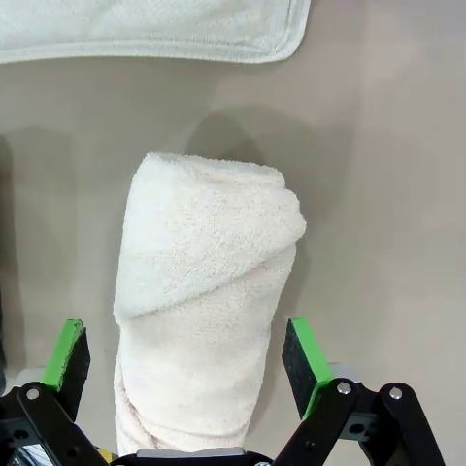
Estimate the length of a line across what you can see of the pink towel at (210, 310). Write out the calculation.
Physical span ≈ 6.6 cm
Endpoints: (114, 299), (272, 318)
Apparent span = sqrt((272 - 114)^2 + (318 - 299)^2) = 159 px
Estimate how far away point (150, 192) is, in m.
0.124
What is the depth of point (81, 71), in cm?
18.7
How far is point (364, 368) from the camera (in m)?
0.187
